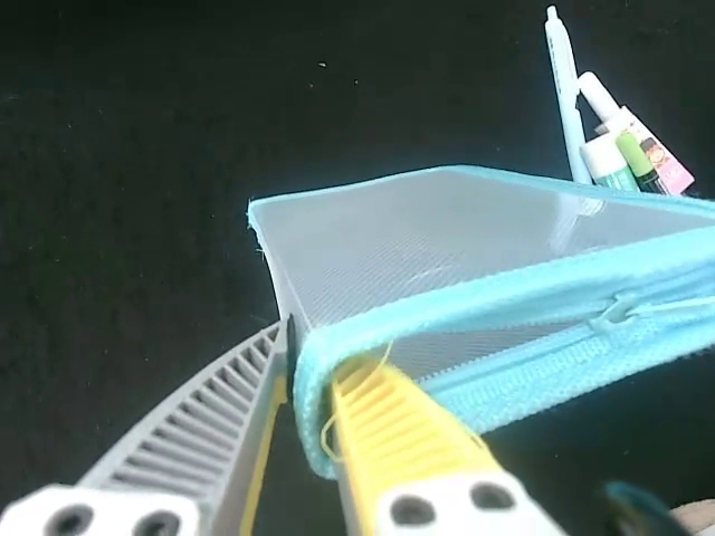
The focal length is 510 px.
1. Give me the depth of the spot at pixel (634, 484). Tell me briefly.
The spot at pixel (634, 484) sits 0.292 meters from the camera.
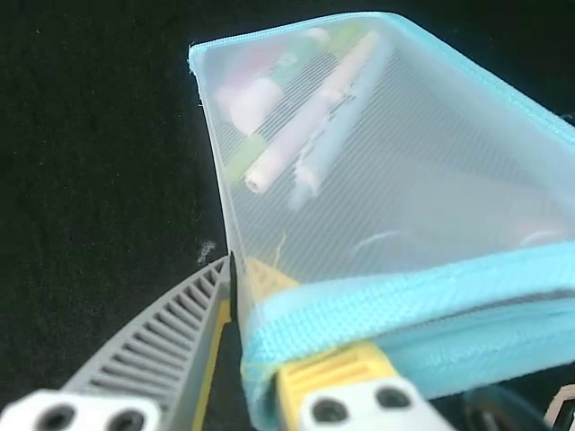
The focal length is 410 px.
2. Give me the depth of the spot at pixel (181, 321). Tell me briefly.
The spot at pixel (181, 321) sits 0.097 meters from the camera.
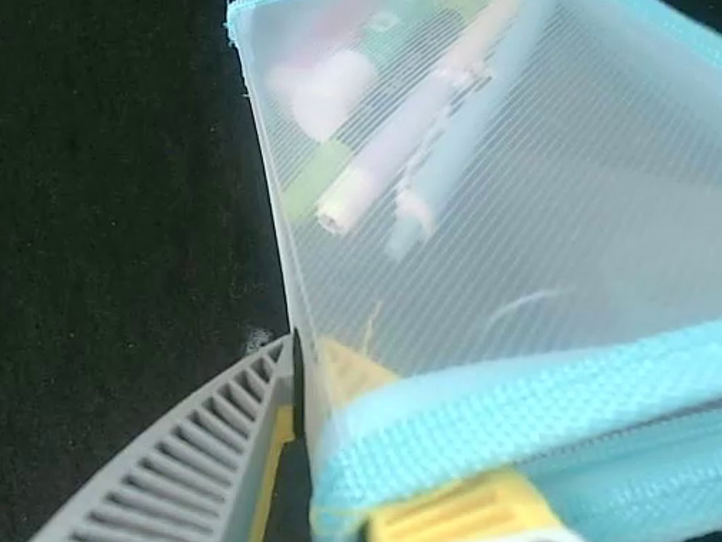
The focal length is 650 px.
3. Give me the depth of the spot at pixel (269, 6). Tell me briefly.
The spot at pixel (269, 6) sits 0.254 meters from the camera.
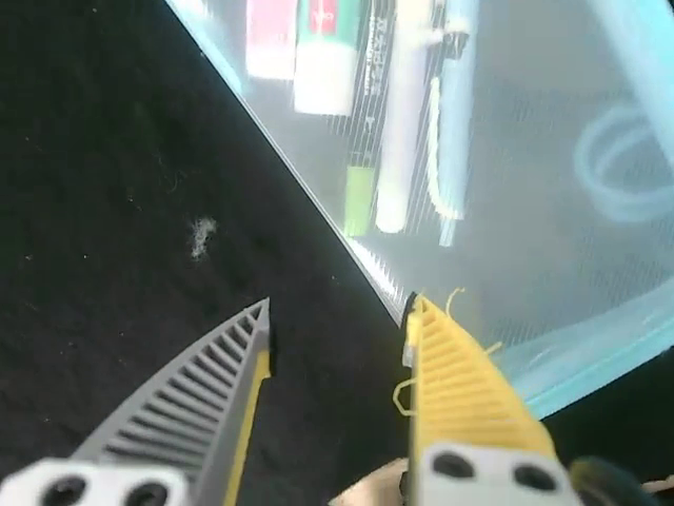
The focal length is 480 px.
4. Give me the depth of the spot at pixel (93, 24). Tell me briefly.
The spot at pixel (93, 24) sits 0.173 meters from the camera.
